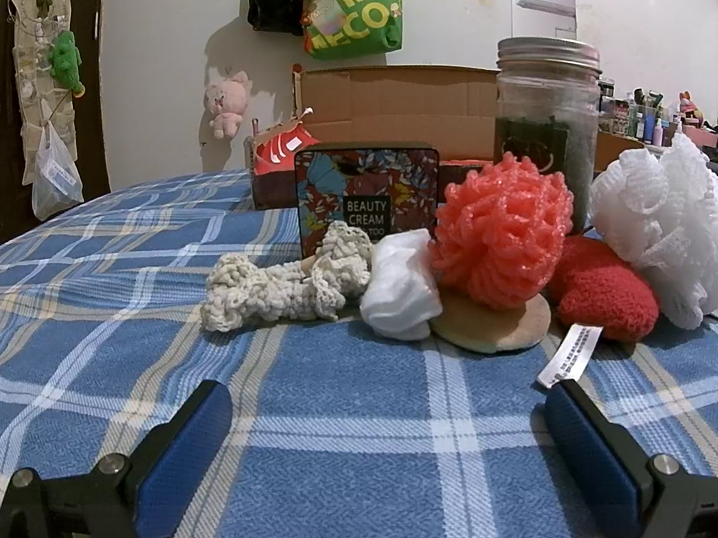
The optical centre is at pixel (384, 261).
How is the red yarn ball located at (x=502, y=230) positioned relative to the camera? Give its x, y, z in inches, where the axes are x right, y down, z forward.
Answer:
(1.4, -0.6, 4.5)
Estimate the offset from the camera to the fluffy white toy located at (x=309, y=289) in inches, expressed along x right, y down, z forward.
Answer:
(-1.2, 0.2, 5.9)
